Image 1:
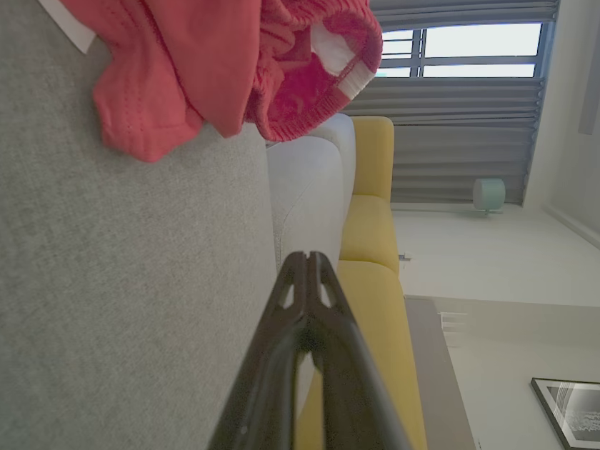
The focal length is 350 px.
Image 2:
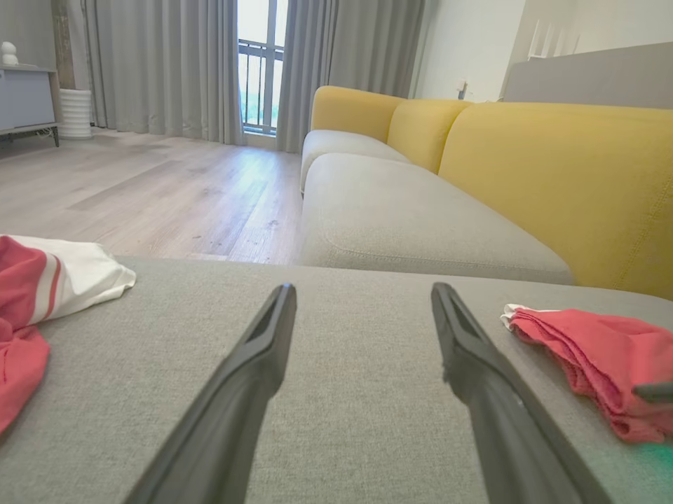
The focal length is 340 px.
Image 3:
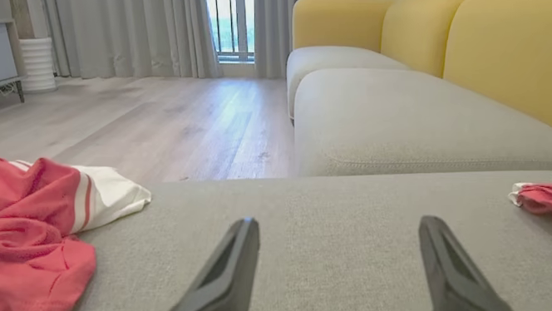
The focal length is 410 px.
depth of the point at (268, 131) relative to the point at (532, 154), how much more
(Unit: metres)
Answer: about 1.48 meters
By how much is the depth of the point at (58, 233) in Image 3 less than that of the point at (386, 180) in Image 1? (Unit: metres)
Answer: 2.51 meters
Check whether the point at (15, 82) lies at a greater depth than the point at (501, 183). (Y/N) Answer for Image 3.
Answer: Y
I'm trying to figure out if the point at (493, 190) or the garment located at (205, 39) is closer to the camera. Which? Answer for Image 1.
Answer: the garment located at (205, 39)
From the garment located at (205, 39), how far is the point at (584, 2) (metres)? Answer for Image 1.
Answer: about 4.15 meters
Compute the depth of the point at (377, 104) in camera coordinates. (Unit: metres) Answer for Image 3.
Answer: about 0.95 meters
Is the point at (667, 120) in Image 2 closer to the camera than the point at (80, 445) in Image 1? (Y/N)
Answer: N
